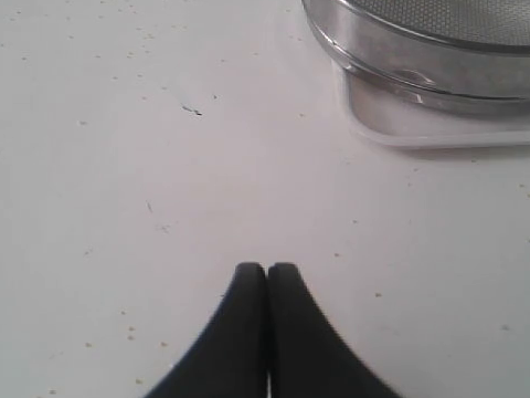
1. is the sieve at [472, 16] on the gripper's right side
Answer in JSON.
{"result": true}
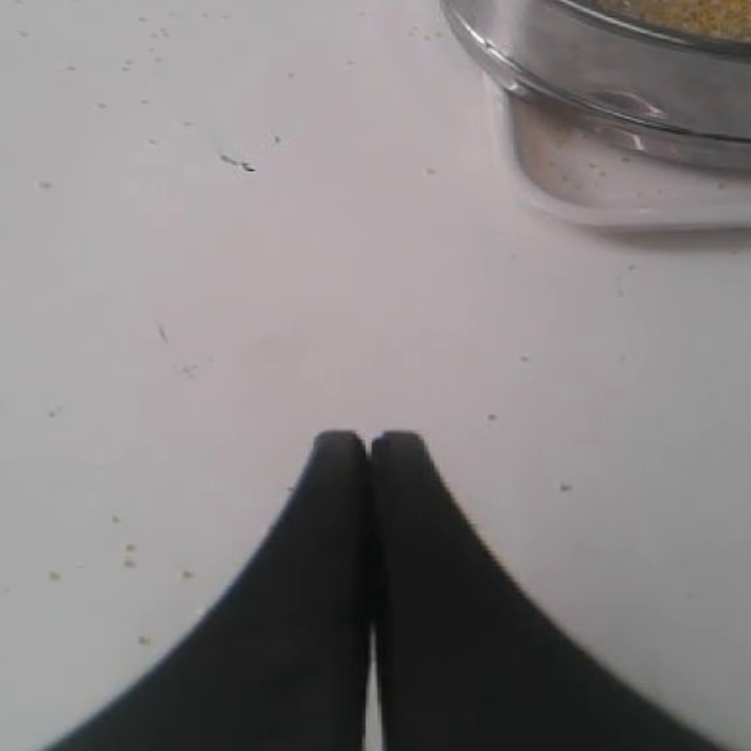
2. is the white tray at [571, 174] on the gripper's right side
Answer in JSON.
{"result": true}
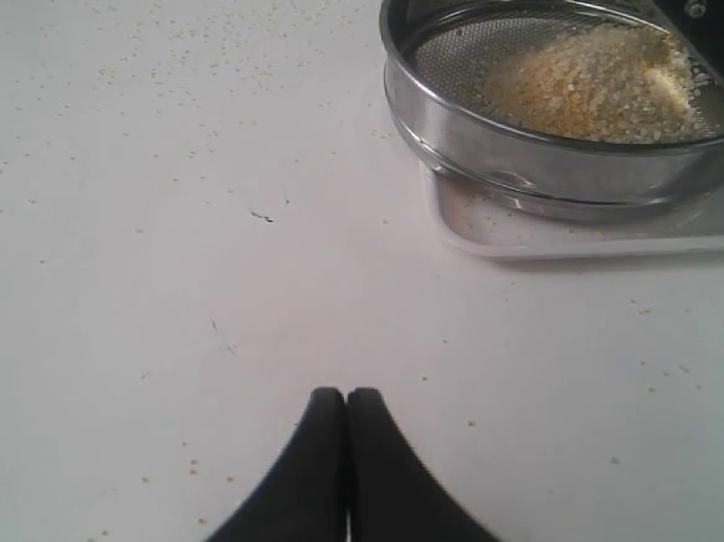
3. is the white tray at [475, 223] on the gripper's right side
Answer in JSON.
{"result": true}
